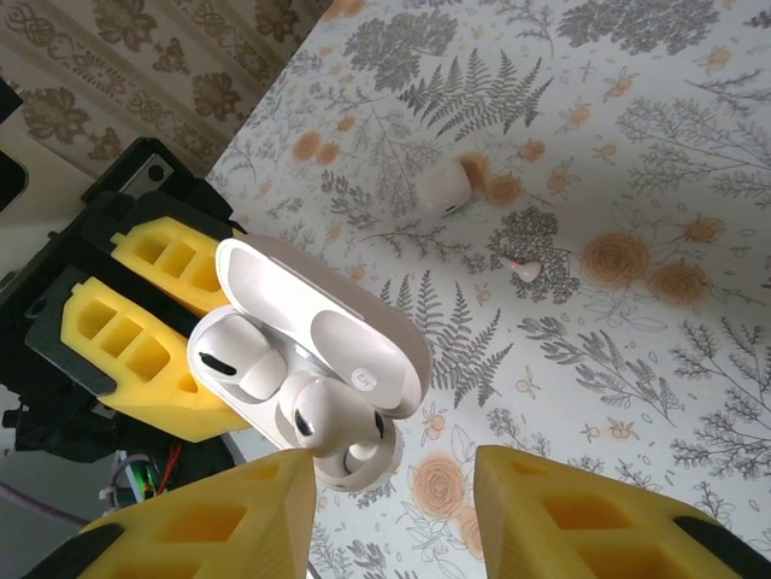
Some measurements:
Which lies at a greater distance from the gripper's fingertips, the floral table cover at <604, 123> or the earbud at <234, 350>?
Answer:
The floral table cover.
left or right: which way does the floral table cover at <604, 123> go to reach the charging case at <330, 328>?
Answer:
Left.
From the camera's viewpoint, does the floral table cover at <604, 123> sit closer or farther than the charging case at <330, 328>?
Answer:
Farther.
